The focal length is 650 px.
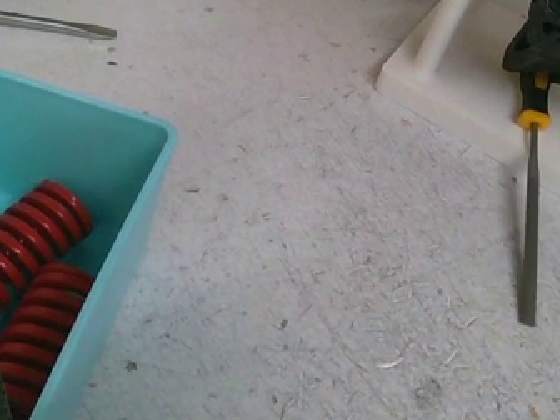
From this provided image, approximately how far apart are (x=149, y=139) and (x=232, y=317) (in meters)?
0.09

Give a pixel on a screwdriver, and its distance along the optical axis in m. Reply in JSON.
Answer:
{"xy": [527, 222], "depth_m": 0.336}

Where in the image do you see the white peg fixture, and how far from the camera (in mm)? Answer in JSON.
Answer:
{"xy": [460, 97], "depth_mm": 370}

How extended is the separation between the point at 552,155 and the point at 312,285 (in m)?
0.16

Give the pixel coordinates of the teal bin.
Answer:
[102,247]

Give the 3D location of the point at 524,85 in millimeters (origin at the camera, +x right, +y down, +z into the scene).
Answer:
(144, -73, 376)

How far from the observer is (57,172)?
269 mm

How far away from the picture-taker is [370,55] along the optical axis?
1.306ft

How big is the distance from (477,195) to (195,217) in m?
0.15

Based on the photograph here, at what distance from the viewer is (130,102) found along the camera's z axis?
1.107 ft

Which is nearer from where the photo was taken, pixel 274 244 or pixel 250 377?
pixel 250 377

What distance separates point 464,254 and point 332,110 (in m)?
0.11

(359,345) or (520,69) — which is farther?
(520,69)

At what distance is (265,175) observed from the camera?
32.6 cm

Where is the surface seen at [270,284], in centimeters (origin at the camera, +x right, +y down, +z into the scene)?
(-0.4, 3.3, 29.1)

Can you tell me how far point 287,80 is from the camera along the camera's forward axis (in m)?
0.37

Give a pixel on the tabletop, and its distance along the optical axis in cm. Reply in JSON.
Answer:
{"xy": [294, 315], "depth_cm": 28.4}

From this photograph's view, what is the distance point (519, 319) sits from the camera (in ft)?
1.00

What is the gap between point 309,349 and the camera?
10.87 inches

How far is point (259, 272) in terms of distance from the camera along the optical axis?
29.3 centimetres
